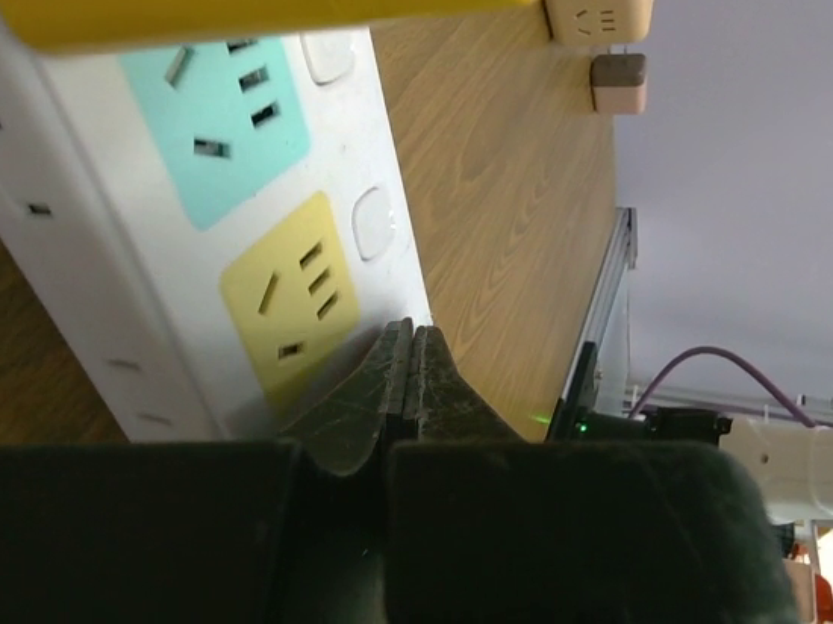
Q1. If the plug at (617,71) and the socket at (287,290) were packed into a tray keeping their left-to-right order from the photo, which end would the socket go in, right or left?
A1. left

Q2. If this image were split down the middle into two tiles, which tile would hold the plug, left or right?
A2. right

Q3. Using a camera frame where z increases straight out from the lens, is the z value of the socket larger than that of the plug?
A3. no

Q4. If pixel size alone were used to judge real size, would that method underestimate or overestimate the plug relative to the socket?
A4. underestimate

